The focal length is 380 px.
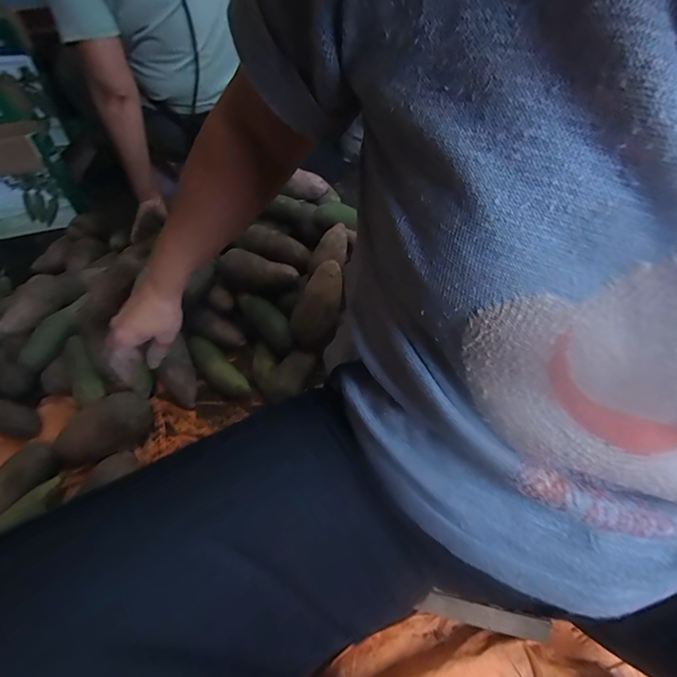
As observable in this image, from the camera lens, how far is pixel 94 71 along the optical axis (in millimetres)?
793

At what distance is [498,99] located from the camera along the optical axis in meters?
0.127

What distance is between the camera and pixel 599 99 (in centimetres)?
11.5

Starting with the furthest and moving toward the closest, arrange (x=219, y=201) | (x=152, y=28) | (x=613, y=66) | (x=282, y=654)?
(x=152, y=28)
(x=219, y=201)
(x=282, y=654)
(x=613, y=66)

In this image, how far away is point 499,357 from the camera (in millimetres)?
161

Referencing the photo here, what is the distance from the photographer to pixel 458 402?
19.4 centimetres

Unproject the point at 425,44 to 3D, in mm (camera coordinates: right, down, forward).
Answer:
(31, -104, 133)

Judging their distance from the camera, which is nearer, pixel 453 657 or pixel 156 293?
pixel 156 293

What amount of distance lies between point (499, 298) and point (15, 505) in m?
0.784

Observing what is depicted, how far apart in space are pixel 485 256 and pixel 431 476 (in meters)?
0.144

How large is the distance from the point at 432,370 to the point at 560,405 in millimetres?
62

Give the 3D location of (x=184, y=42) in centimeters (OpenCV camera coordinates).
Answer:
(-32.3, -62.3, 78.8)

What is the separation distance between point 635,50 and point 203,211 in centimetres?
36.6

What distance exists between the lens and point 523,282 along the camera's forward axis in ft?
0.467

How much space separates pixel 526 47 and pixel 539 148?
0.030 metres

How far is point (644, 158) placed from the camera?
0.372 ft

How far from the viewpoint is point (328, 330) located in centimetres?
74.2

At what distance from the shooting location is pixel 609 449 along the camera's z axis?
0.165 m

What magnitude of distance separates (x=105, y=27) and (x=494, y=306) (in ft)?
3.133

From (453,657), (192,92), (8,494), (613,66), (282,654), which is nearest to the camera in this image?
(613,66)

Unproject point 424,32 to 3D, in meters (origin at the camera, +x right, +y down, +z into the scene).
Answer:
(0.030, -0.107, 0.131)

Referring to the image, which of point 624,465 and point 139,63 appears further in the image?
point 139,63

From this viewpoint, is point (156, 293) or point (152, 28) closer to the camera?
point (156, 293)
